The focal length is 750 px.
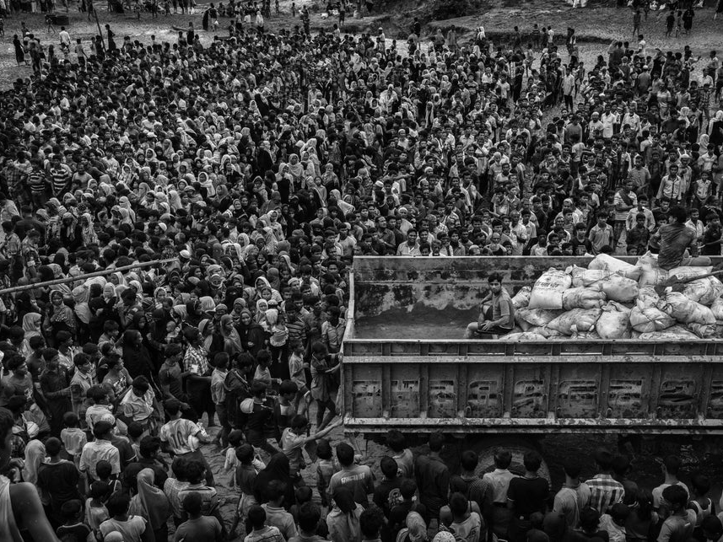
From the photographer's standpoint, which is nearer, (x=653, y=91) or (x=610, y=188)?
(x=610, y=188)

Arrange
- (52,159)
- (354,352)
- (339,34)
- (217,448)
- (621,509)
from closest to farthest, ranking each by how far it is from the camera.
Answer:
(621,509), (354,352), (217,448), (52,159), (339,34)

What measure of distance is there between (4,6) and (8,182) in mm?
26458

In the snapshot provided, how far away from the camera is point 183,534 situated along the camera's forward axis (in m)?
6.03

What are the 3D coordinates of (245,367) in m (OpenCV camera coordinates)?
(-1.30, 1.08, 8.38)

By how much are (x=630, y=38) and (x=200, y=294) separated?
1028 inches

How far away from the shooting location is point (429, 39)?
119 feet

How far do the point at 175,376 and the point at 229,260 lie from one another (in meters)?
3.13

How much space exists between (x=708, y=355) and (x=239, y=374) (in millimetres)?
4907

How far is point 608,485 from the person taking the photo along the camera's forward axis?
6553 mm

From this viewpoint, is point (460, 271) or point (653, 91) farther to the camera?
point (653, 91)

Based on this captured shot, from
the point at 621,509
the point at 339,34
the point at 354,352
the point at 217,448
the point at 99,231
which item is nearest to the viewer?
the point at 621,509

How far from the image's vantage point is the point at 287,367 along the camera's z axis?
32.3ft

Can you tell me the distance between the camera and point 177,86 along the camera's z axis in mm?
24053

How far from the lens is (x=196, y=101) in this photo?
21780mm

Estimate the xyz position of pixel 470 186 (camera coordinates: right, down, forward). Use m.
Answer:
(2.25, -1.74, 15.38)

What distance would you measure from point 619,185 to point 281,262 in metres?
8.69

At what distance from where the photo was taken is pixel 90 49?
33.4 metres

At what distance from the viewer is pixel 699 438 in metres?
7.54

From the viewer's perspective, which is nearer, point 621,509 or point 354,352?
point 621,509

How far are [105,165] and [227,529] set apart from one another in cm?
1083

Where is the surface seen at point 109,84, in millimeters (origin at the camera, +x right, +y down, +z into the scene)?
(-8049, -5950, 23848)

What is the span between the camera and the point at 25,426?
7815 mm
